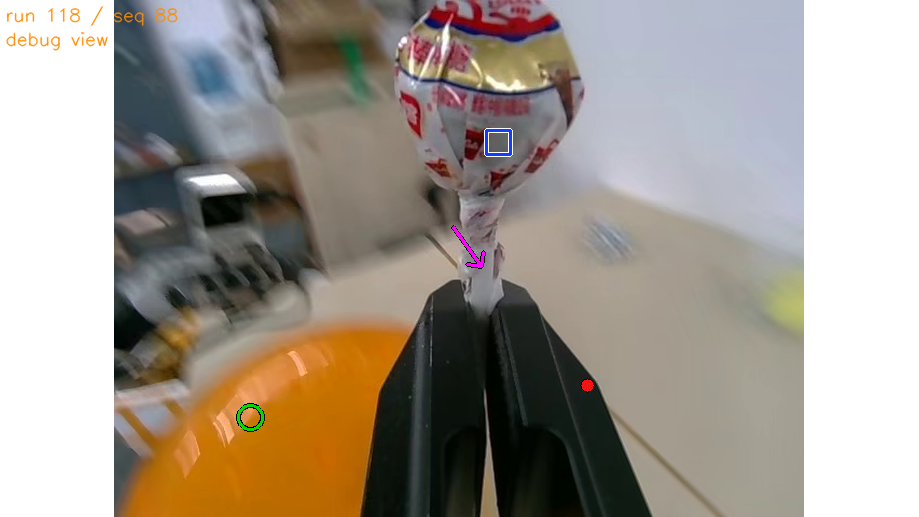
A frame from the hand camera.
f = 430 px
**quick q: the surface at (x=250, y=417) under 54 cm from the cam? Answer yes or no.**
yes

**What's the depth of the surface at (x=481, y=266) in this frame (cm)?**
8.0

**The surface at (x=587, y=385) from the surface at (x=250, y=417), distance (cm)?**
21.5

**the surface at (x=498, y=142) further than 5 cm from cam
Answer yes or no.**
yes

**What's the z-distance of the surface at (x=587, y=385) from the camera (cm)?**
6.4

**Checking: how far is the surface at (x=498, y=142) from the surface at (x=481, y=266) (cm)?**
2.3

